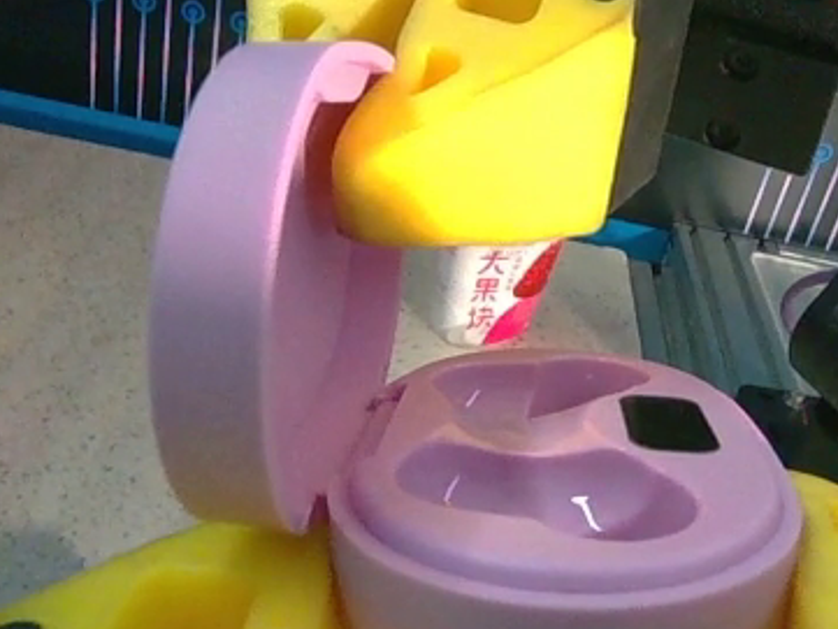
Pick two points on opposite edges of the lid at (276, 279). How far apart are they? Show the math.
Actual span: about 3.5 cm
Endpoints: (259, 523), (293, 44)
Span in the image = sqrt((293 - 259)^2 + (523 - 44)^2) = 480 px
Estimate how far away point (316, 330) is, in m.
0.078
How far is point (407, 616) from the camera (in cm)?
6.2
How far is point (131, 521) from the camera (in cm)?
38.4
